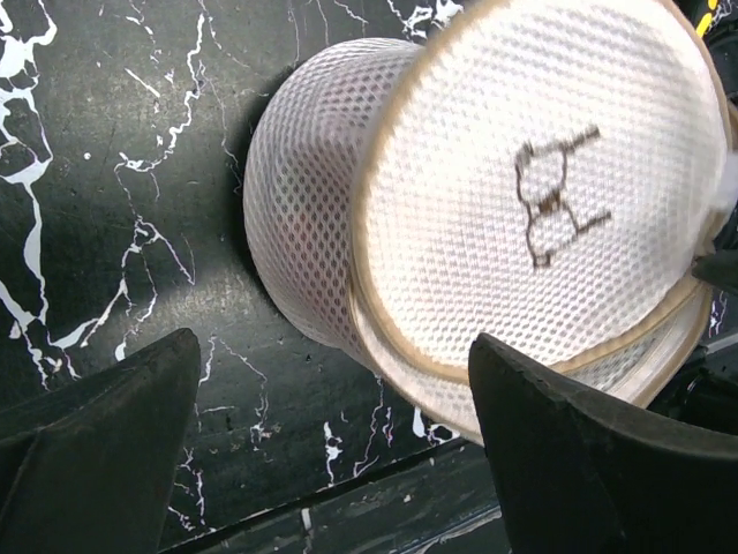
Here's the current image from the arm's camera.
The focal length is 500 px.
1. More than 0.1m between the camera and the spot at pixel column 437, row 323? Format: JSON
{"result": true}
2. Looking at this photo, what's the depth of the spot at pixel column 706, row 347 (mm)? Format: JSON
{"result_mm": 501}
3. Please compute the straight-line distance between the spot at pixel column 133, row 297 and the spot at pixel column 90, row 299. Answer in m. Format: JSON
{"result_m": 0.018}
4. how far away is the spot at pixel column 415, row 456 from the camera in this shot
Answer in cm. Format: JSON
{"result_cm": 34.1}
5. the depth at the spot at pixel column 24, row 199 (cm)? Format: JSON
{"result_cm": 20.2}
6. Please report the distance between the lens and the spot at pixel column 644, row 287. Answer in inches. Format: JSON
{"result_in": 8.8}
